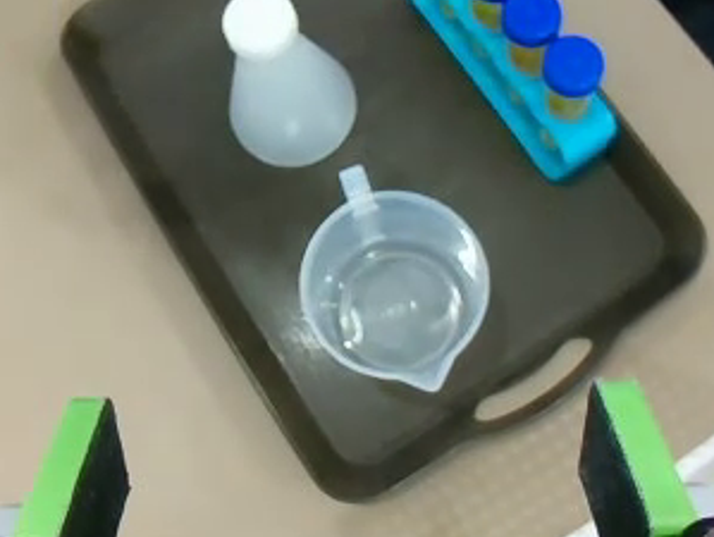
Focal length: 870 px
- distance the spot at (464, 44) and the spot at (299, 142)
I need it in inches. Say it as you would aloud.
- five inches
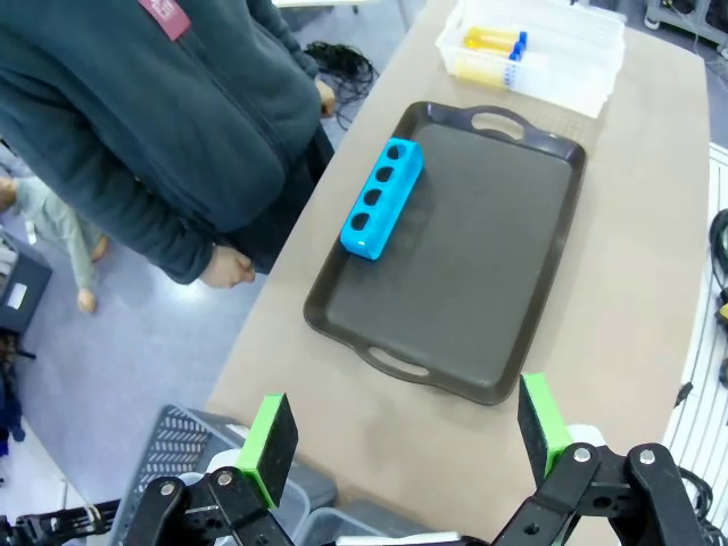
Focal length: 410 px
- distance the spot at (150, 146) and the spot at (63, 352)
I need it in inches. Say it as you would aloud.
- eighty-three inches
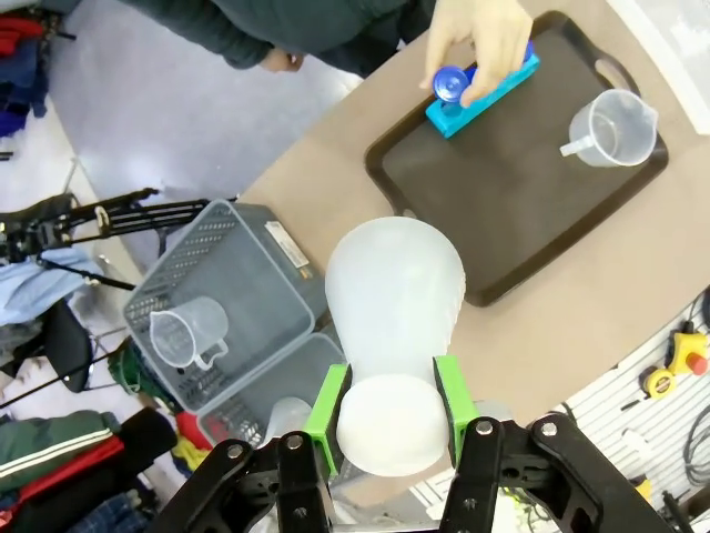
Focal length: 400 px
- distance the spot at (514, 214) and the spot at (119, 27)
I need it in inches. Say it as you would aloud.
- eighty-nine inches
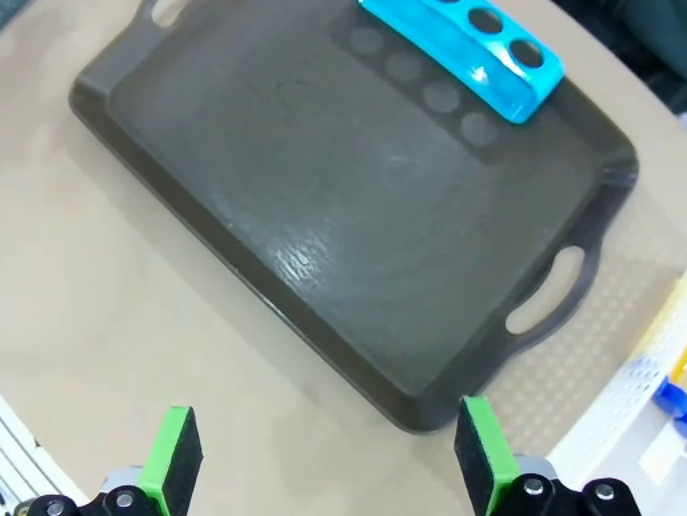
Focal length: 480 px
- distance the spot at (495, 378) and the spot at (591, 174)
I need it in inches. Say it as you would aloud.
- seven inches
